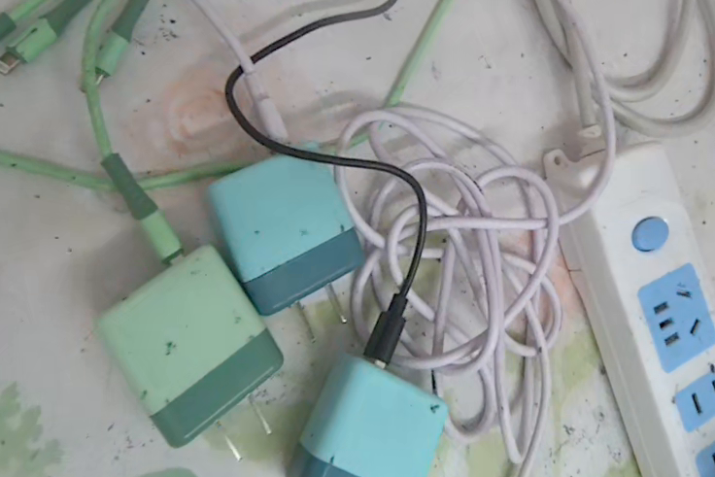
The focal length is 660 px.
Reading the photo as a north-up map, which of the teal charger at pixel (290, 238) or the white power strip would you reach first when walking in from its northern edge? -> the teal charger
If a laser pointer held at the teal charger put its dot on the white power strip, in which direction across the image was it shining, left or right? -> right
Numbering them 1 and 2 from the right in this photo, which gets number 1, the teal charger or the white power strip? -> the white power strip
